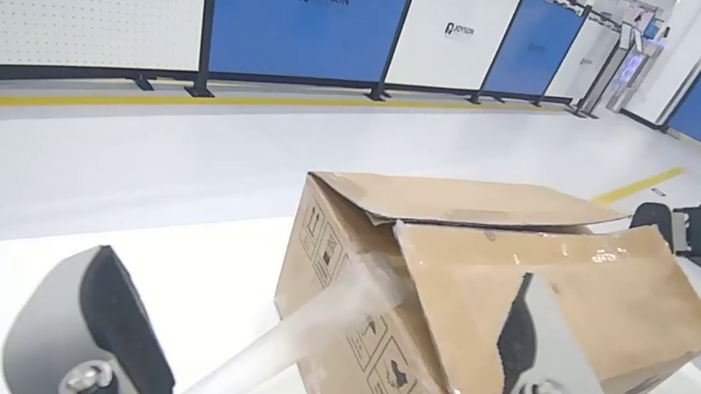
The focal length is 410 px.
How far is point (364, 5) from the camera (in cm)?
260.9
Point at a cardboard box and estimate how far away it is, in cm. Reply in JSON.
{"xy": [406, 393], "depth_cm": 23.7}
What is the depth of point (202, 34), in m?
2.173
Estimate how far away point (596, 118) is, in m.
5.047
